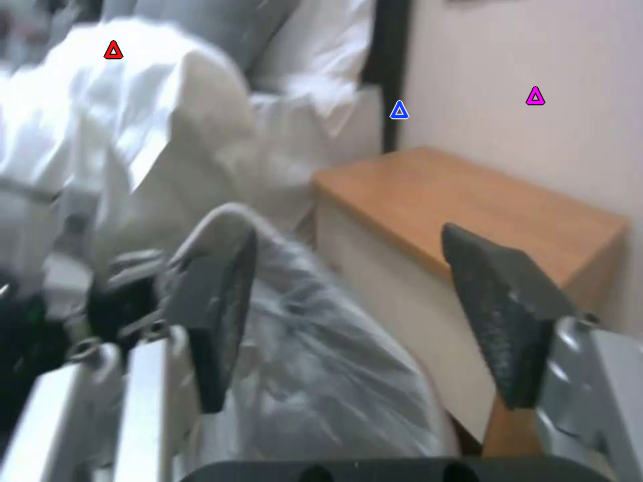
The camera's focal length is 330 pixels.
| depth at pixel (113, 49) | 404 mm. |
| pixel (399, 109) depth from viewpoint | 815 mm. |
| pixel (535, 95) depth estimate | 572 mm. |
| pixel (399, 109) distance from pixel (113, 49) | 617 mm. |
